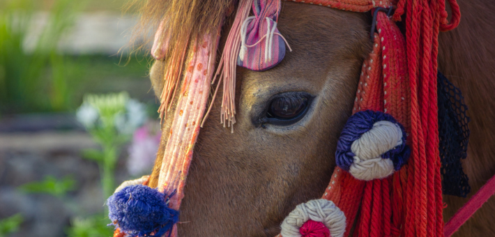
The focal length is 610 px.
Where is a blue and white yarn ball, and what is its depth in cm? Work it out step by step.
Position in the image: (371, 146)
Endpoints: (335, 158), (405, 134)
Size in the image = sqrt((405 - 335)^2 + (158 - 134)^2) = 74 px
Real size ≈ 6.9 cm
Distance from the camera = focal length * real size / size in the image = 610 * 6.9 / 74 = 56.9 cm
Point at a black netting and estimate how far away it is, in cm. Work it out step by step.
Position in the image: (452, 137)
Endpoints: (443, 74), (457, 194)
Size in the image = sqrt((457 - 443)^2 + (194 - 74)^2) = 121 px
Real size ≈ 12.1 cm
Distance from the camera = focal length * real size / size in the image = 610 * 12.1 / 121 = 61.0 cm
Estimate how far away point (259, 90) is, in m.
0.580
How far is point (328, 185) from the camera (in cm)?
60.0
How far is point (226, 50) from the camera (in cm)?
59.0
